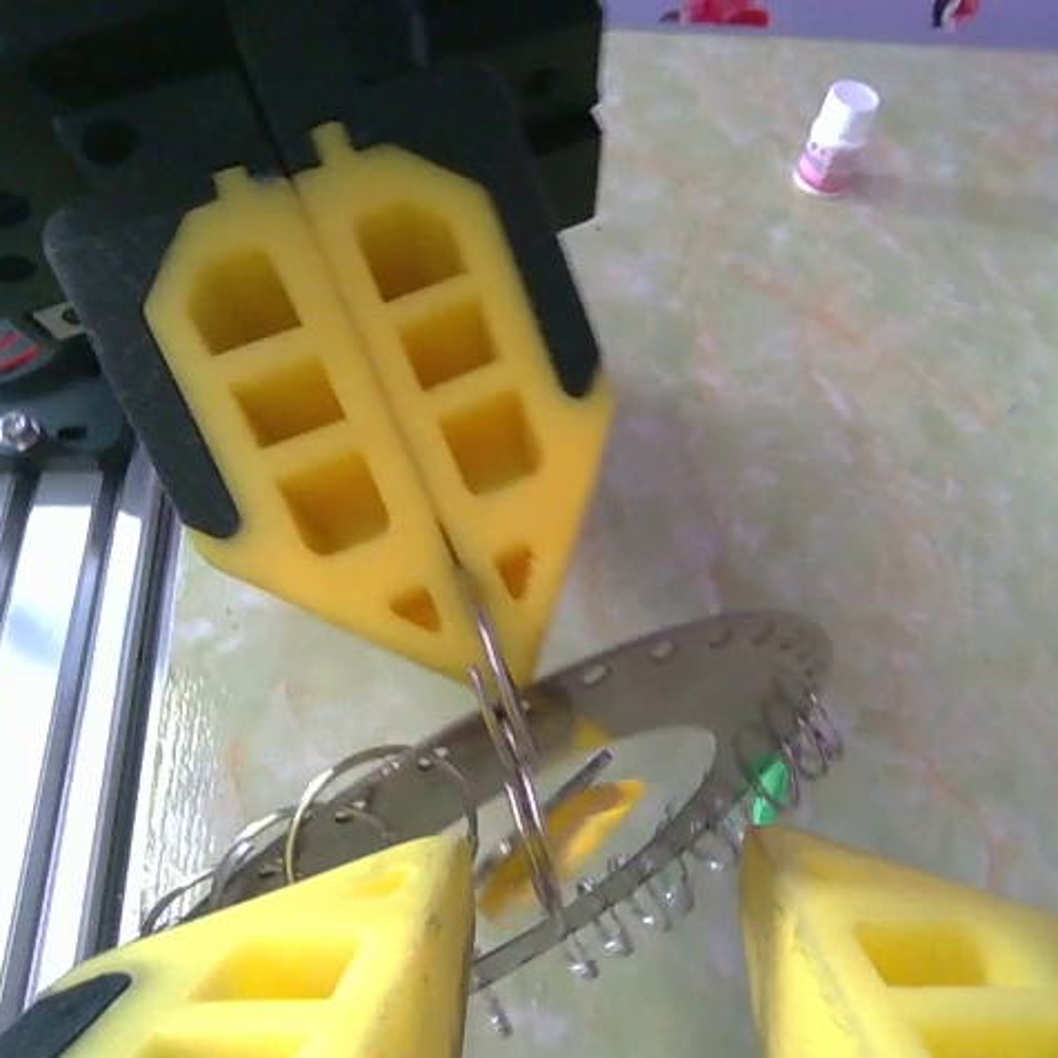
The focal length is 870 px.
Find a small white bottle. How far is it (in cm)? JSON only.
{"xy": [834, 134], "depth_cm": 43.6}
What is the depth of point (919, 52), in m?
0.564
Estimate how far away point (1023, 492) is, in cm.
37.2
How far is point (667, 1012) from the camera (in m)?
0.250
